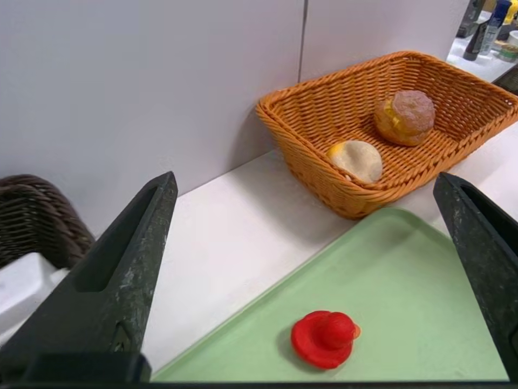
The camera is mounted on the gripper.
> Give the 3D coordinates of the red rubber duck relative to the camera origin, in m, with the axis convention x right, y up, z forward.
(0.042, -0.109, 0.273)
